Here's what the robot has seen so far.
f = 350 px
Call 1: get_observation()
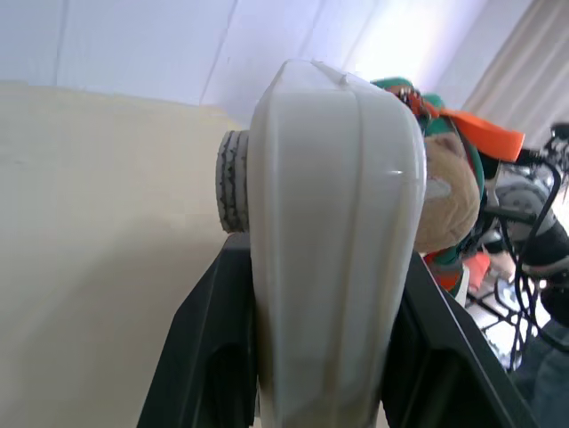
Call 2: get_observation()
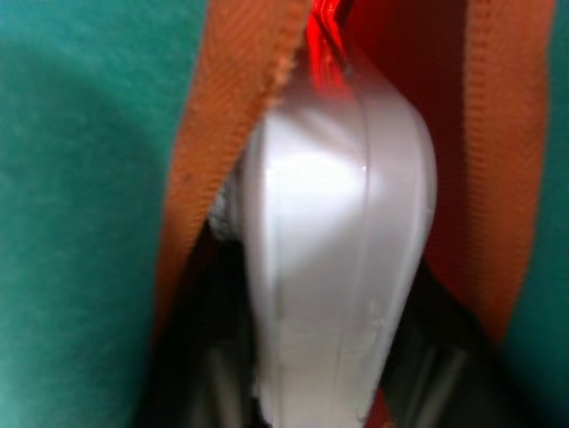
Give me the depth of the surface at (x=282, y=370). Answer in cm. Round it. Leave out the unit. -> 7
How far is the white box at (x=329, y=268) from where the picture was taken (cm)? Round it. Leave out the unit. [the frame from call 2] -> 6
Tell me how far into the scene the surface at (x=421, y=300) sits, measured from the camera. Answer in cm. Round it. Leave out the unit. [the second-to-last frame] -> 6
